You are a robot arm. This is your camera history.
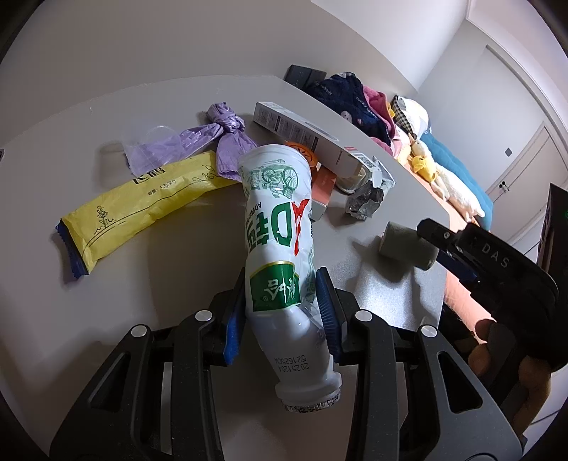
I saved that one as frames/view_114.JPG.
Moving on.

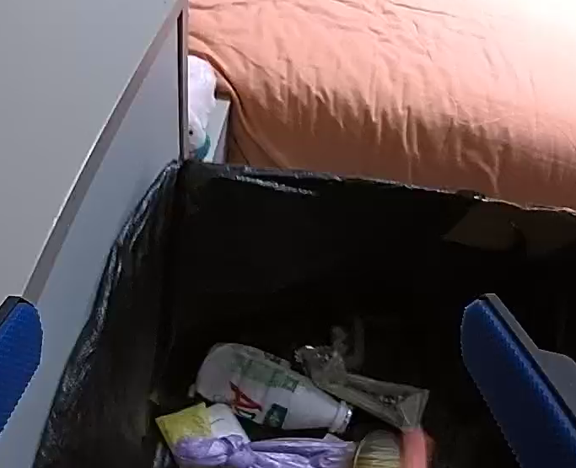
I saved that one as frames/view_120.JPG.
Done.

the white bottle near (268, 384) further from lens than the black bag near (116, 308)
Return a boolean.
True
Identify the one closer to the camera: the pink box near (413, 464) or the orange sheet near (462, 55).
The pink box
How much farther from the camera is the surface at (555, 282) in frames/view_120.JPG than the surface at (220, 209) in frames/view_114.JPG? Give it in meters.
0.239 m
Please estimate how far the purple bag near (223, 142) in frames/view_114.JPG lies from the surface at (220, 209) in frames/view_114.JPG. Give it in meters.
0.065 m
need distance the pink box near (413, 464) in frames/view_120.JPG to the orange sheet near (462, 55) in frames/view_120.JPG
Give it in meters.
0.742 m
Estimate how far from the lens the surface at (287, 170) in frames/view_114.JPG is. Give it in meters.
0.114 m
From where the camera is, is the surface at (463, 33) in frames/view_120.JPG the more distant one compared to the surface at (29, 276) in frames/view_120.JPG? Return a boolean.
True
